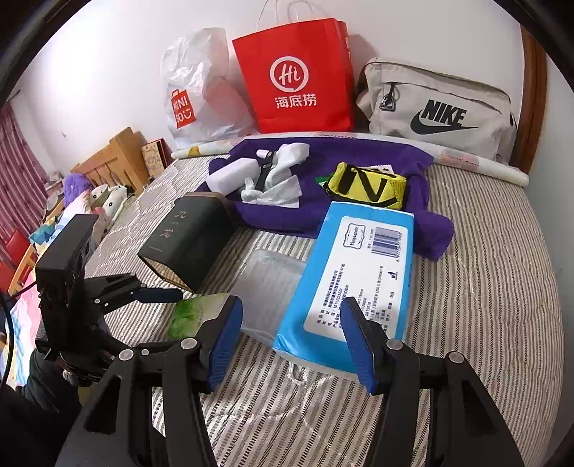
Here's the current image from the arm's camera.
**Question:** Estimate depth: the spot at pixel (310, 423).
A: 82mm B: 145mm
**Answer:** B

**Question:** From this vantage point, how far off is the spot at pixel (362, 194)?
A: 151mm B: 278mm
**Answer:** B

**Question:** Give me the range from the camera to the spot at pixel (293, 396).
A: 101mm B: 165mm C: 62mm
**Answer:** B

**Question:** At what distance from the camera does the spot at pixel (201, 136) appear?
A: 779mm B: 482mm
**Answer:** B

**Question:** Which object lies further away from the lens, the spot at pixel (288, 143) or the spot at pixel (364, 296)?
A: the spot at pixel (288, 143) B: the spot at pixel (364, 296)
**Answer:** A

